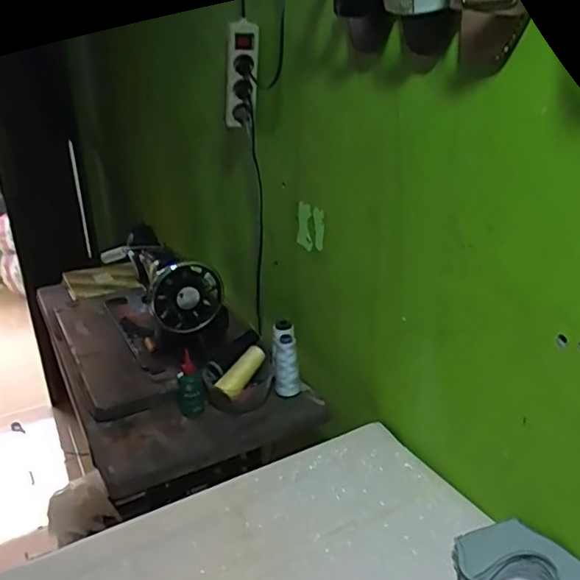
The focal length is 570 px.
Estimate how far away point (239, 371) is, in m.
1.009
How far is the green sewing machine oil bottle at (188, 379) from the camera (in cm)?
101.0
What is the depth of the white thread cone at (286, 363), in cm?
103.5
